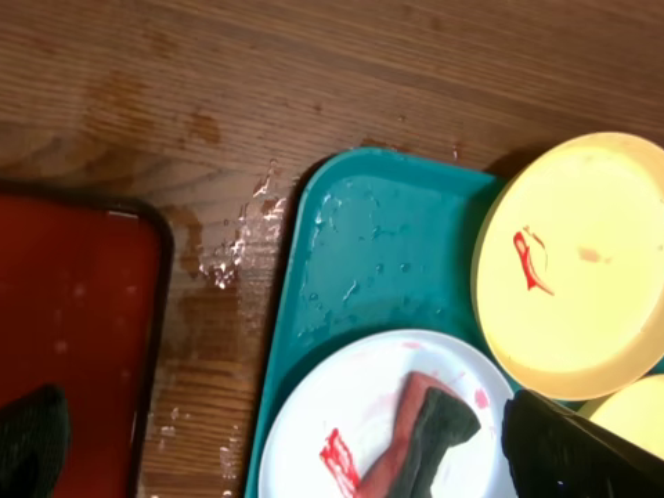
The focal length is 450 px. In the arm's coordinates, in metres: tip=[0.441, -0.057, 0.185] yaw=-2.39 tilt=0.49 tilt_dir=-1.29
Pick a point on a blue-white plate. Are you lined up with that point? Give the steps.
Blue-white plate: at (356, 401)
Going straight down, the gripper lands at: (213, 297)
Error right in the picture ≈ 0.094 m
Error up in the picture ≈ -0.070 m
Picture right, in the arm's axes = (cos(yaw), sin(yaw)) = (cos(-2.39), sin(-2.39)) = (-0.731, -0.683)
Picture up, in the arm's axes = (-sin(yaw), cos(yaw)) = (0.683, -0.731)
Move = error right * picture right + error up * picture up = 0.094 * (-0.731, -0.683) + (-0.070) * (0.683, -0.731) = (-0.117, -0.013) m
New position = tip + move = (0.441, -0.057) + (-0.117, -0.013) = (0.324, -0.070) m
Distance to move = sqrt((-0.117)^2 + (-0.013)^2) = 0.118 m
Lined up (within 0.02 m)? 0.118 >= 0.02, so no
